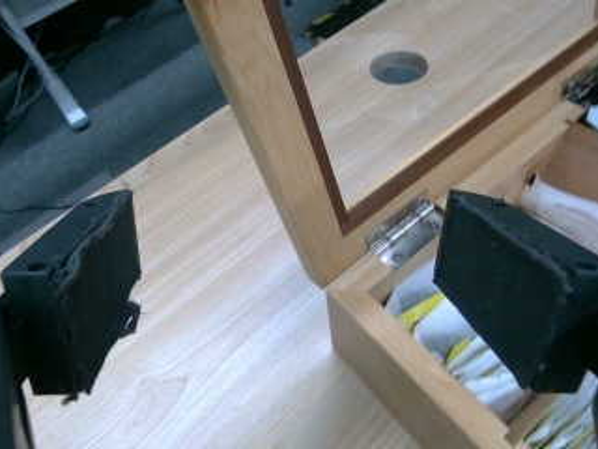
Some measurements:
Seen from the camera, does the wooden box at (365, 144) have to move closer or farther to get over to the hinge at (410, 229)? Closer.
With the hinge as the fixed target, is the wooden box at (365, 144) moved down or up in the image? Down.
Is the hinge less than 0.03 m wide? Yes.
